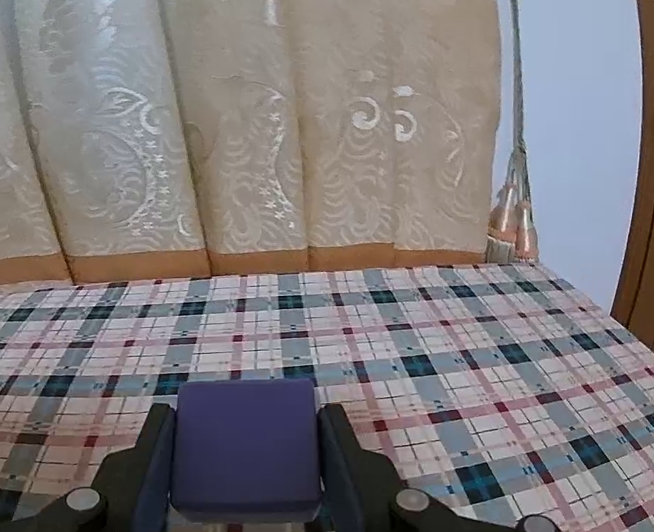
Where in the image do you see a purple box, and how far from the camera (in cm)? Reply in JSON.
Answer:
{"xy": [246, 447], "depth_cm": 10.2}

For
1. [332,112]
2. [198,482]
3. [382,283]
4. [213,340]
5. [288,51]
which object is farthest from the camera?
[382,283]

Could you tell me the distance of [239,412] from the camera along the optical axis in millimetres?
110

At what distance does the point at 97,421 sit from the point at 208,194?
23.8cm

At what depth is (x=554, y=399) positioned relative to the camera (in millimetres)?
264

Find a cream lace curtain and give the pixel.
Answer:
[97,62]

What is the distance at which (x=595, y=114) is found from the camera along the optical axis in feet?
1.631

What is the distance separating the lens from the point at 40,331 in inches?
12.33

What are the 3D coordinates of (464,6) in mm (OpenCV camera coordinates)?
(140, -243, 348)

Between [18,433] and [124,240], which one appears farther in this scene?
[124,240]

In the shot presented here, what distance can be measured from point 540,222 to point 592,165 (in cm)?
12.9

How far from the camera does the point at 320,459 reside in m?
0.103

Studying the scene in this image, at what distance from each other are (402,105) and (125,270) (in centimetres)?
31.1

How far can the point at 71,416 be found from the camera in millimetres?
224

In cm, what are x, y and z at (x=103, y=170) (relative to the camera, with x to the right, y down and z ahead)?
(-20.2, -9.3, 36.1)

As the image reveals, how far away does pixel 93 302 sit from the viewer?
366 mm

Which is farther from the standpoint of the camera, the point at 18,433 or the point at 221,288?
the point at 221,288

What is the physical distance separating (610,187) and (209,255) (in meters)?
0.569

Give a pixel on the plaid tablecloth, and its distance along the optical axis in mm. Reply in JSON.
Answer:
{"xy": [489, 383], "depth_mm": 281}

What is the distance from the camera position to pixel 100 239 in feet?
1.277
